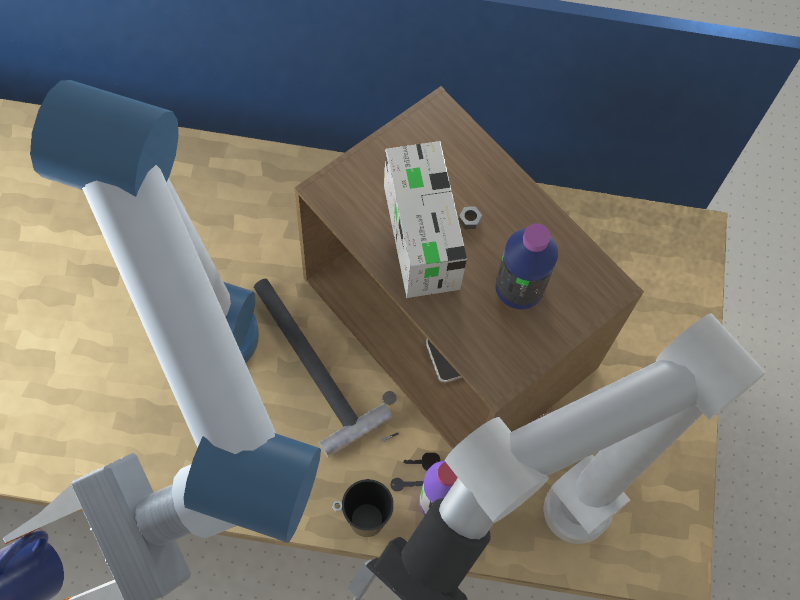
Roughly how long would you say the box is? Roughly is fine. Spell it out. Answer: Nineteen centimetres
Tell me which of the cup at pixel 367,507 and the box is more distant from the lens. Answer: The cup
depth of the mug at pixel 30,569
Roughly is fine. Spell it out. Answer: One hundred seventeen centimetres
